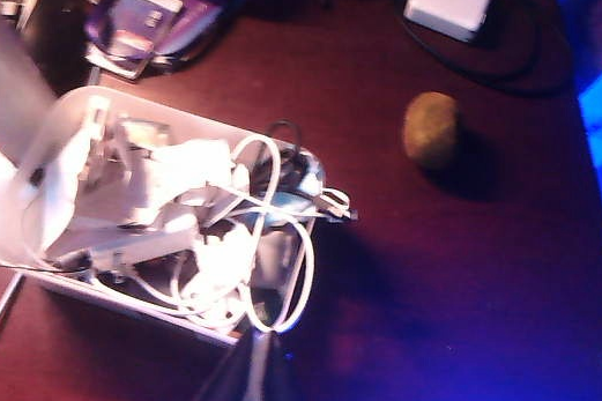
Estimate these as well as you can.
| width (the kiwi) | 0.051 m |
| closer to camera (the kiwi vs the box) | the box |
| max dimension of the kiwi | 0.073 m |
